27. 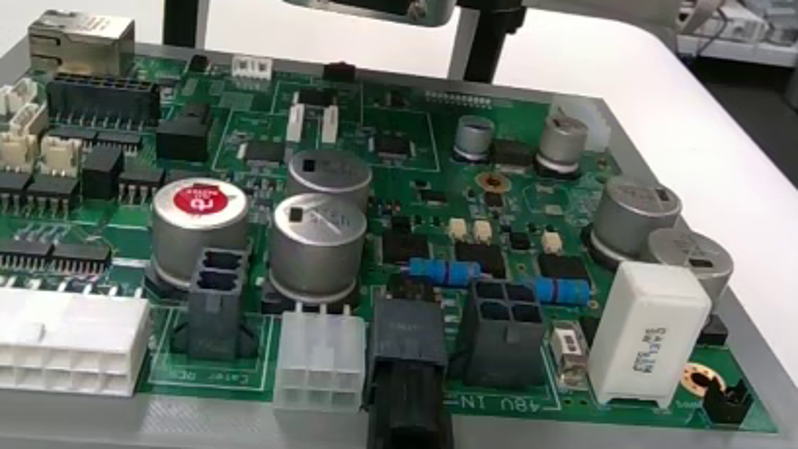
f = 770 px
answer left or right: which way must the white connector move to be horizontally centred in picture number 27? right
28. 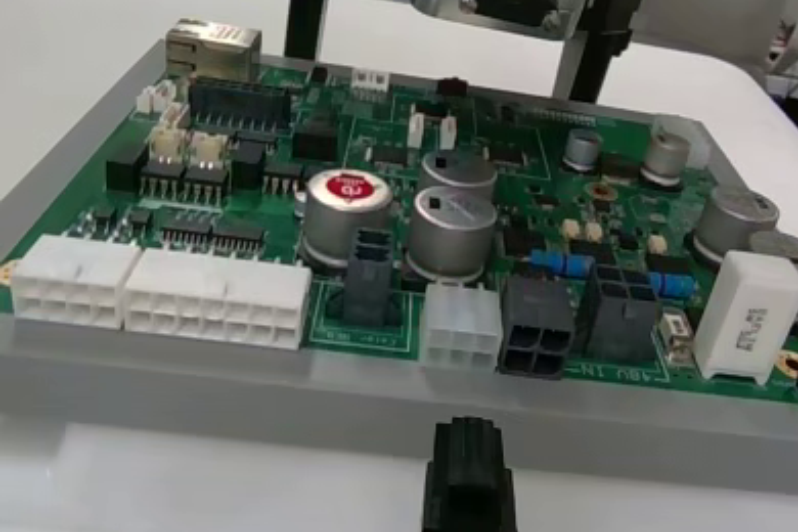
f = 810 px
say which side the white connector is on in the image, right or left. left
